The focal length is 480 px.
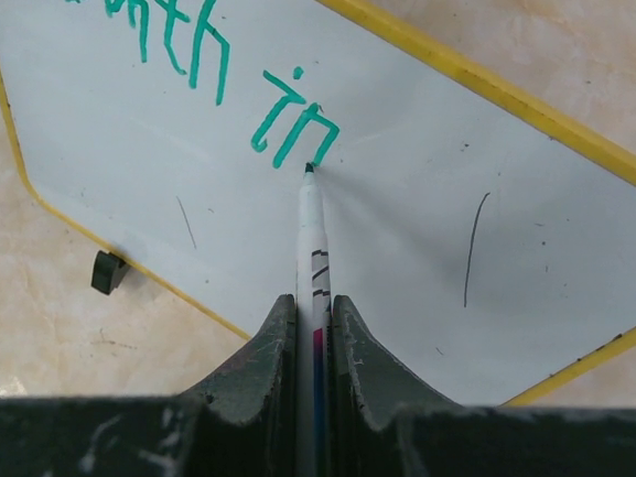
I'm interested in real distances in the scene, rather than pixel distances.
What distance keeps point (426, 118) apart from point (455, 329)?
97 mm

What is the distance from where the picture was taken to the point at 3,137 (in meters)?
0.335

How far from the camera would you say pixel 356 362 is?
0.089 m

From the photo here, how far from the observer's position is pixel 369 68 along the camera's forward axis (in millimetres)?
145

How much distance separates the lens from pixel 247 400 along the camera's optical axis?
0.071 metres

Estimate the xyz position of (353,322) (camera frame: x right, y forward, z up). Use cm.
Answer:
(0.9, 11.4, -2.0)

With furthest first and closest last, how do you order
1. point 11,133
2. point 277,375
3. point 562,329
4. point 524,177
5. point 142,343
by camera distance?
point 142,343, point 11,133, point 562,329, point 524,177, point 277,375

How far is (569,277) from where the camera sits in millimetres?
158

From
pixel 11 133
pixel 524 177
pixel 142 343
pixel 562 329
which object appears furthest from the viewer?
pixel 142 343

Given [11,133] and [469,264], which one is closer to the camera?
[469,264]

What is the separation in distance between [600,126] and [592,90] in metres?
0.024

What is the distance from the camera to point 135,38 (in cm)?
18.0

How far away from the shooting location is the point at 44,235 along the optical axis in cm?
33.1

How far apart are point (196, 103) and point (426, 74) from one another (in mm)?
93

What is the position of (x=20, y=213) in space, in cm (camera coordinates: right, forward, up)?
(-20.5, 33.3, 1.7)

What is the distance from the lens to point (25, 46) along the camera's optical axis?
211mm

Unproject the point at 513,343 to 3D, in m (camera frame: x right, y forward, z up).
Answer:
(0.079, 0.190, -0.042)

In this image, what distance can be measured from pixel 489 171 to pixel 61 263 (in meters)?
0.295

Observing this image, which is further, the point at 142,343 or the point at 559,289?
the point at 142,343

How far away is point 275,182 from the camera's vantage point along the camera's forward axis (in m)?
0.195

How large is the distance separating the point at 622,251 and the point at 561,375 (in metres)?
0.067

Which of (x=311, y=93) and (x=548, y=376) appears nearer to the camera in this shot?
(x=311, y=93)
